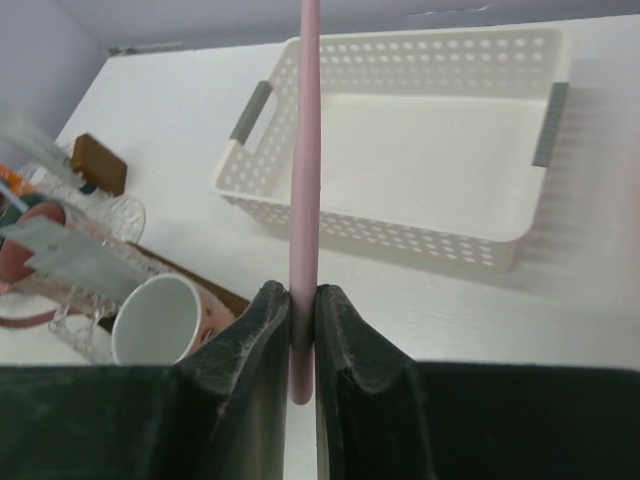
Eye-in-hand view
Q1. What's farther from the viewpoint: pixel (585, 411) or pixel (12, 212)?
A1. Pixel (12, 212).

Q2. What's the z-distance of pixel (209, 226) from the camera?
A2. 52.2 centimetres.

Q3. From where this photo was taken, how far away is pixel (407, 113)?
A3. 48.5 centimetres.

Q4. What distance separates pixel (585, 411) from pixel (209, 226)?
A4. 51.4 centimetres.

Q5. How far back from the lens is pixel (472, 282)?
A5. 37.7 centimetres.

